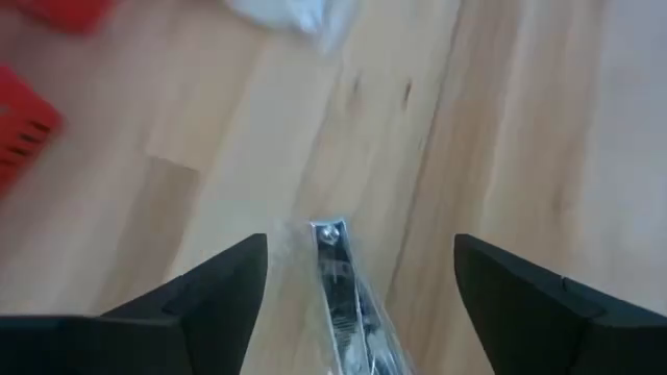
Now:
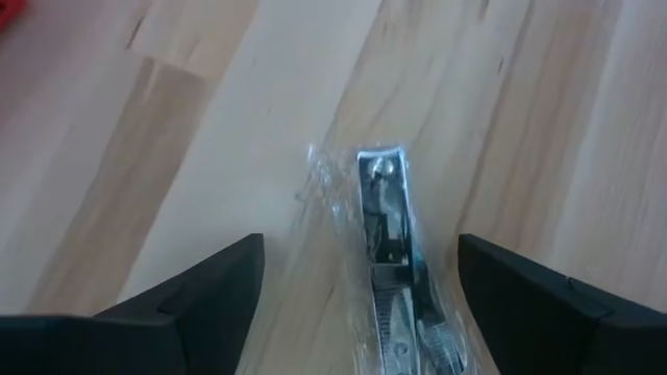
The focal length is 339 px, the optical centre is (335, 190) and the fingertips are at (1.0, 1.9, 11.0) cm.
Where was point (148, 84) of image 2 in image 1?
[155, 177]
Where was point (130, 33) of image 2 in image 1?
[140, 139]
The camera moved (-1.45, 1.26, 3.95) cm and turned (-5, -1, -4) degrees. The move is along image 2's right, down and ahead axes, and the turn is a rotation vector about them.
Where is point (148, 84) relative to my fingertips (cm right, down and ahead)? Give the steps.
Match in image 1: (155, 177)
Lens distortion: small
Corrected for the turn = (155, 177) rotated by (5, 1, 4) degrees = (163, 135)
Shift in y = 135 - 84 = 51 px
Pixels from centre = 135 - 190 = -55 px
Depth = (focal length * move down - pixels from centre * move ahead) / shift = (339 * 1.26 - (-55) * 3.95) / 51 = (427.14 - (-217.25)) / 51 = 644.39 / 51 = 12.6 cm
Right of the camera = (x - centre x) * depth / focal length = (148 - 335) * 12.6 / 339 = -7.0 cm
Down from the camera = (y - centre y) * depth / focal length = (84 - 190) * 12.6 / 339 = -3.9 cm
From the fingertips = (right, down, depth) - fingertips = (-7.0, -3.9, 12.6) - (1.0, 1.9, 11.0) = (-8.0, -5.8, 1.6) cm
If I closed now, would that point be between the fingertips? no
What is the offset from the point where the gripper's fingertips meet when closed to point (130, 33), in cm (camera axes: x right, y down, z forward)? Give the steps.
Match in image 1: (140, 139)
Lens distortion: small
Corrected for the turn = (140, 139) rotated by (5, 1, 4) degrees = (149, 95)
Shift in y = 95 - 33 = 62 px
Pixels from centre = 95 - 190 = -95 px
Depth = (focal length * move down - pixels from centre * move ahead) / shift = (339 * 1.26 - (-95) * 3.95) / 62 = (427.14 - (-375.25)) / 62 = 802.39 / 62 = 12.9 cm
Right of the camera ~ -7.9 cm
Down from the camera ~ -6.1 cm
From the fingertips = (right, down, depth) - fingertips = (-7.9, -6.1, 12.9) - (1.0, 1.9, 11.0) = (-8.9, -8.0, 1.9) cm
If I closed now, would that point be between the fingertips? no
